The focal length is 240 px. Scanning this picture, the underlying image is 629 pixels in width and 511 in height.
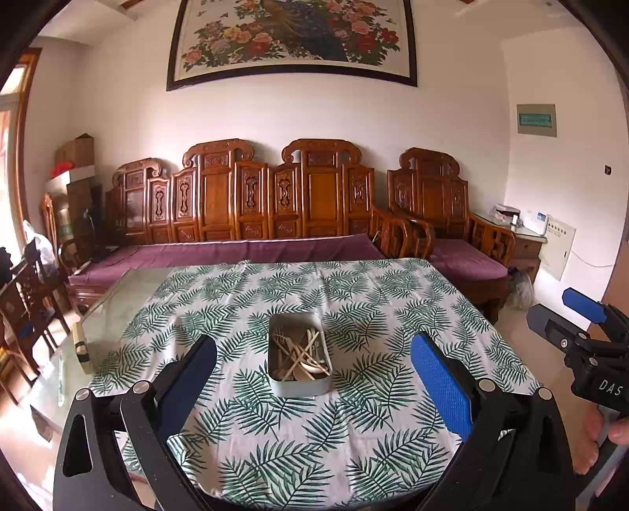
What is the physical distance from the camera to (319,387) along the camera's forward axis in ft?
1.36

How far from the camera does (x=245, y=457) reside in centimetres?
29.6

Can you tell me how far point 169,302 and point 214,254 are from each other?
0.66 metres

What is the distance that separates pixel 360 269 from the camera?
0.92 m

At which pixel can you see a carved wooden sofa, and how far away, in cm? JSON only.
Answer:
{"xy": [274, 204], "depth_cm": 151.8}

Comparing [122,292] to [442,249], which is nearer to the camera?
[122,292]

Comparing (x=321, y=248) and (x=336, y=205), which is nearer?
(x=321, y=248)

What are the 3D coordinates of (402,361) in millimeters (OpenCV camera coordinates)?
(202, 216, 502)

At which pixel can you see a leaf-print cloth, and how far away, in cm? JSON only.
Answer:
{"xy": [354, 444], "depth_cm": 32.8}

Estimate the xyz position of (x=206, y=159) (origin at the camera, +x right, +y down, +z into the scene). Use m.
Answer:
(-0.726, -0.732, 1.402)

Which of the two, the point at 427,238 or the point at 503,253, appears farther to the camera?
the point at 503,253

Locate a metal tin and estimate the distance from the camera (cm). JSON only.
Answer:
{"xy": [299, 386], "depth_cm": 40.6}

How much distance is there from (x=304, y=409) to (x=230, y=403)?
144 millimetres

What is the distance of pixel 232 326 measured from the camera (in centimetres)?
60.9

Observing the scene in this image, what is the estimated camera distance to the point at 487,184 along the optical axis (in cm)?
161.4

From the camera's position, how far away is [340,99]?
1337 mm

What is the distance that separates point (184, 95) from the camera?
1.21 meters

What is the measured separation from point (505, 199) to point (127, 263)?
10.036ft

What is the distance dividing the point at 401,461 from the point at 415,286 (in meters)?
0.61

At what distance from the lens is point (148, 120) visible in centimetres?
123.5
